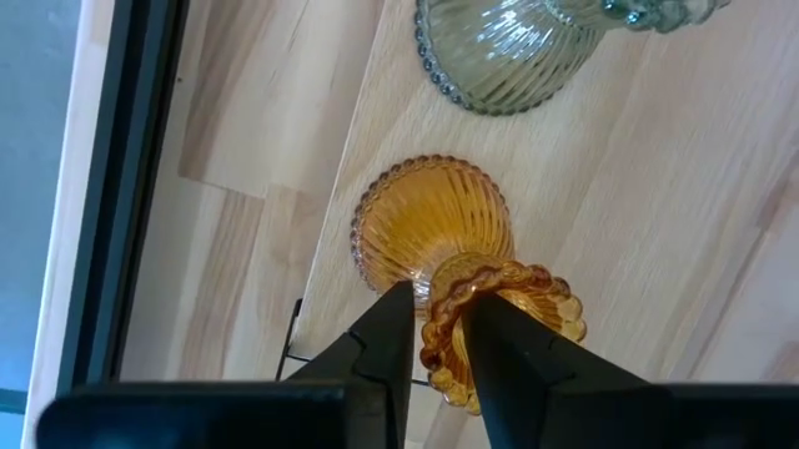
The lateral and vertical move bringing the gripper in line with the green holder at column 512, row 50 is 3 centimetres right and 7 centimetres up.
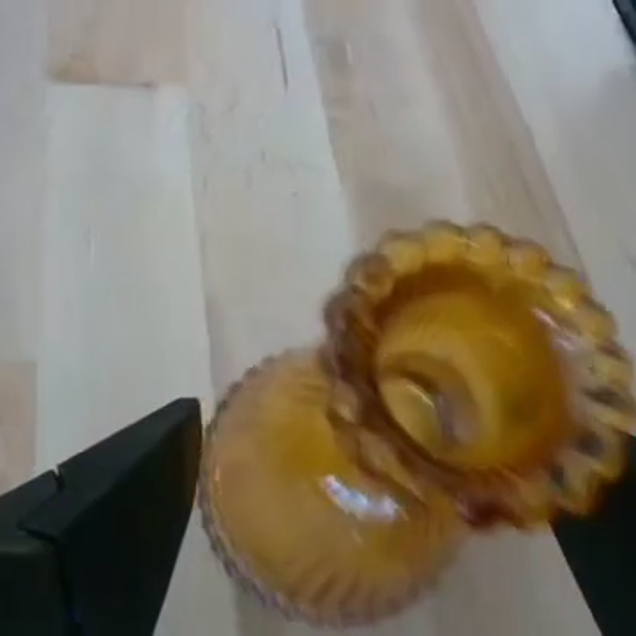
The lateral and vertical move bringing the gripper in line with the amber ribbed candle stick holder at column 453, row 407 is 1 centimetre right and 2 centimetres up.
